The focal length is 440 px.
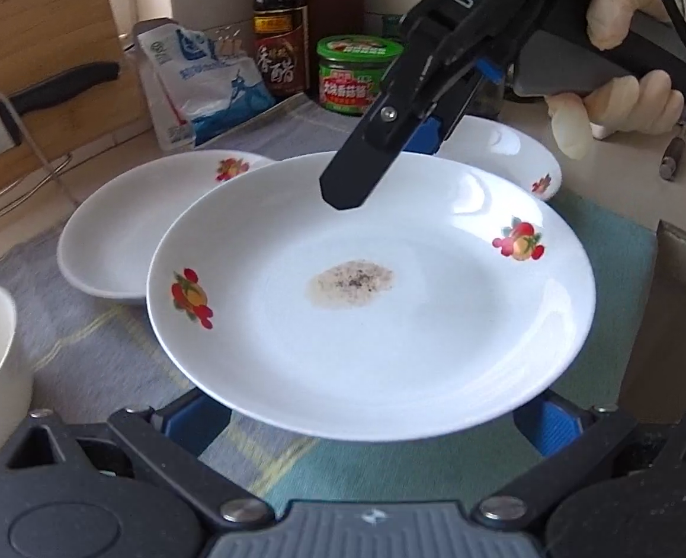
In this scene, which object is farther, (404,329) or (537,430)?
(404,329)

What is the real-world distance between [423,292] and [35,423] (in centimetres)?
14.6

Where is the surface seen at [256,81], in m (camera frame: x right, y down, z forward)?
(-0.100, -0.221, 0.459)

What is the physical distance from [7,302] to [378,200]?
0.21 meters

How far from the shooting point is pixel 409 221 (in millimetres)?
212

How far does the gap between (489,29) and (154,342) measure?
0.738 feet

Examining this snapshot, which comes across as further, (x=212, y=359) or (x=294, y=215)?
(x=294, y=215)

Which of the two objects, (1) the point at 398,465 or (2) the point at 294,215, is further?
(2) the point at 294,215

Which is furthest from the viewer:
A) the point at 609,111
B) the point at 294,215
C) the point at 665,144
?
the point at 665,144

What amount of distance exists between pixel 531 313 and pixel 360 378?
67 mm

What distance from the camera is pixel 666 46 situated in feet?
0.48

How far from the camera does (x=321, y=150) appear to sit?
41.1 cm

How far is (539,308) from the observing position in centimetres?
15.1

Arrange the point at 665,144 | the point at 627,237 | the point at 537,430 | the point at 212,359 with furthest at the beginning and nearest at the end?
the point at 665,144
the point at 627,237
the point at 212,359
the point at 537,430

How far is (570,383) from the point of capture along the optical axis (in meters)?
0.21

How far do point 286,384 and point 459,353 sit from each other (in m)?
0.06

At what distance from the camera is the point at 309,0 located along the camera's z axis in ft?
1.51

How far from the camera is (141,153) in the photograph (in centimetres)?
43.6

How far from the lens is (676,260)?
330mm

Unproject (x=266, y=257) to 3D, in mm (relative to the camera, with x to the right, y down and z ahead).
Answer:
(-34, -9, 196)

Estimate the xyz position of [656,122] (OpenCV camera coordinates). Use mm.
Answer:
(147, -75, 162)

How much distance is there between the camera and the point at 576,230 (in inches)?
12.00

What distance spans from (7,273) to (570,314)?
383mm
